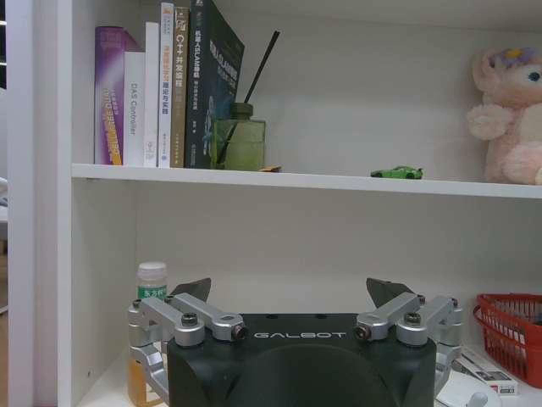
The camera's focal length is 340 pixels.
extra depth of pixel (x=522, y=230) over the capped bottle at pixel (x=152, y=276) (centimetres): 23.9
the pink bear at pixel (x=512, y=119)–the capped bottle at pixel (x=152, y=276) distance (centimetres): 66.8
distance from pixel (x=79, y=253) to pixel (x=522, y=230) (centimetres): 85.6
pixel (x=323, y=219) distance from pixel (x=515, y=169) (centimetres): 34.5
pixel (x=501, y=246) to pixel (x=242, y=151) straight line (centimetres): 59.9
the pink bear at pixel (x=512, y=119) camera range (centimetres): 59.5
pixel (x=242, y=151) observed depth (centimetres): 55.8
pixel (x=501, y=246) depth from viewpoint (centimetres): 72.0
